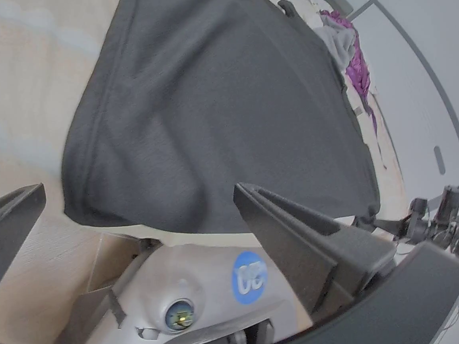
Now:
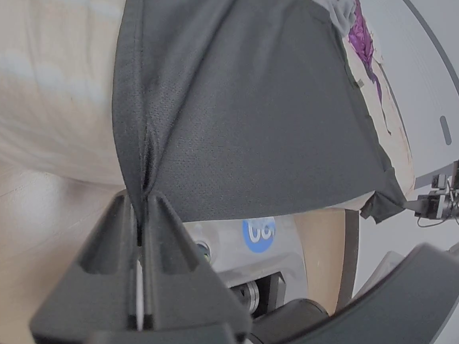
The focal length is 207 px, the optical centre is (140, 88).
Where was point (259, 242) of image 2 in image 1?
[248, 293]
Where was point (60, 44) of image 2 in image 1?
[7, 88]
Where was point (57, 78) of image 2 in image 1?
[0, 135]
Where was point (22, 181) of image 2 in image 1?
out of view
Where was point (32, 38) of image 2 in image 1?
out of view
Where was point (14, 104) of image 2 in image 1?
out of view
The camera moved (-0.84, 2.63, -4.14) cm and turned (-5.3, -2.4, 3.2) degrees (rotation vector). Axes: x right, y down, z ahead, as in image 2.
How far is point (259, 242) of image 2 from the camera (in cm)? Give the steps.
Match in image 1: (248, 293)
Lens distortion: too large to triangulate
Depth ≈ 29.6 cm
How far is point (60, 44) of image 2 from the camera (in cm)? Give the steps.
Match in image 1: (7, 88)
Lens distortion: too large to triangulate
Depth ≈ 14.2 cm
